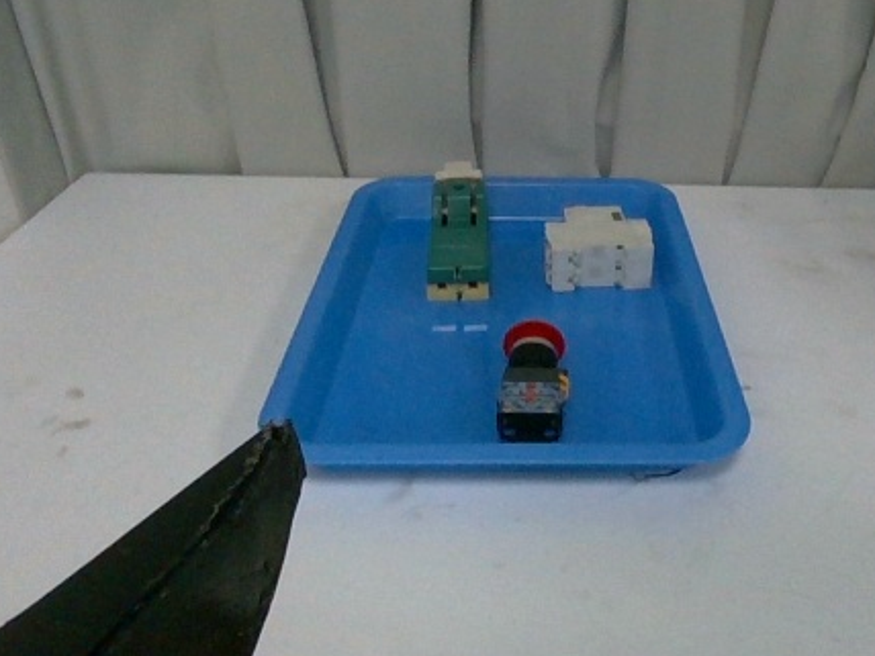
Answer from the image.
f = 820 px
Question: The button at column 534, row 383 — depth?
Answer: 447 millimetres

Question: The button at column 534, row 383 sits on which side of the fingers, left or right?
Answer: Left

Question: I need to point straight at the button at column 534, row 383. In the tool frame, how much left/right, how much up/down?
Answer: Left 14 millimetres / down 212 millimetres

